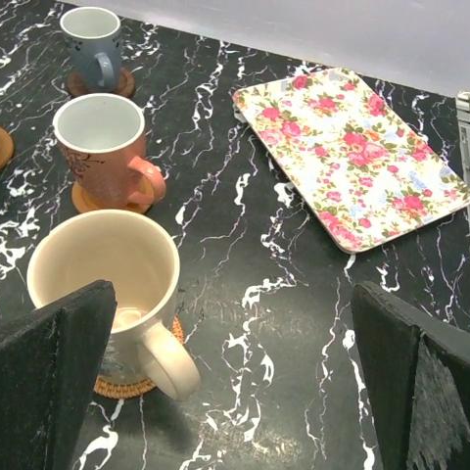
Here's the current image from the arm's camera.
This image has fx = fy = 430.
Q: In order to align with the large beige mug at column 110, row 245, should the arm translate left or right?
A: left
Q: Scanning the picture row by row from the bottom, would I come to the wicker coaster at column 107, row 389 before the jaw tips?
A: yes
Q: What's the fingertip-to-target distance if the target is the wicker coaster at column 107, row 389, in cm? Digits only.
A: 26.4
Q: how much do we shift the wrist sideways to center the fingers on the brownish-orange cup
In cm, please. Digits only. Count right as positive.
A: -14.2
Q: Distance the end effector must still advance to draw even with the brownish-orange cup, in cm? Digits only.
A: 27.7
